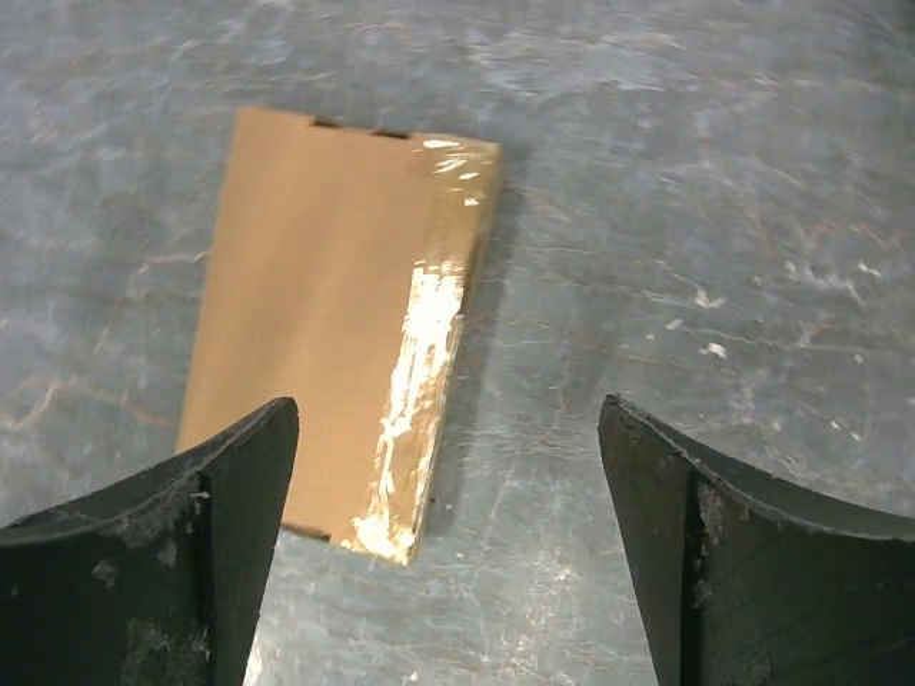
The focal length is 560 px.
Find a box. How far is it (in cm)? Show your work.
Position in the image: (350, 239)
Endpoints: (293, 529), (371, 132)
Size in the image = sqrt((371 - 293)**2 + (529 - 132)**2) = 405 px
True size ~ 19.3 cm
Distance from the camera = focal length * true size / size in the image = 560 * 19.3 / 405 = 26.7 cm
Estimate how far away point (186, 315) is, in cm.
31.5
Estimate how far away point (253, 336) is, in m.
0.274
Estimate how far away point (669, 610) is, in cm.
10.5
